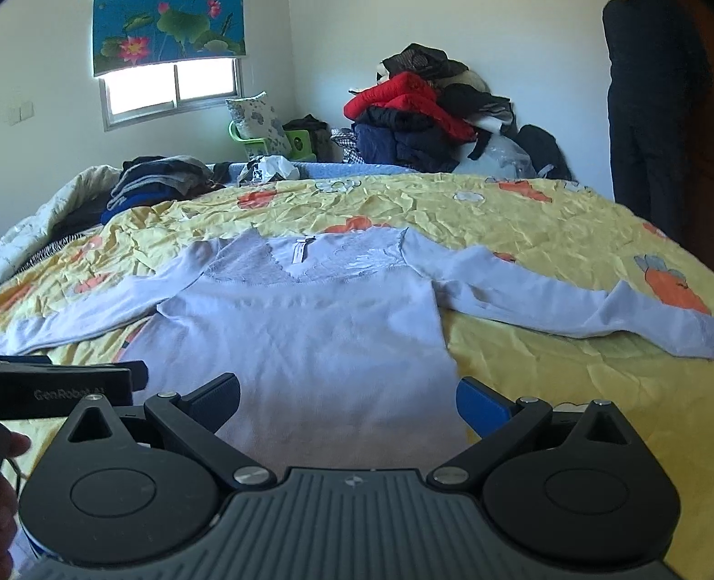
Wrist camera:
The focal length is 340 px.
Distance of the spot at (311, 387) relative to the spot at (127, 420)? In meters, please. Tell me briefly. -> The distance is about 0.164 meters.
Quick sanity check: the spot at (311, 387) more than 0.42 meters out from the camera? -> No
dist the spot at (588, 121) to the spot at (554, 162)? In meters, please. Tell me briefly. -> Somewhere around 0.390 meters.
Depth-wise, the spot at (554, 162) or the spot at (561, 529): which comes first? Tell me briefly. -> The spot at (561, 529) sits closer.
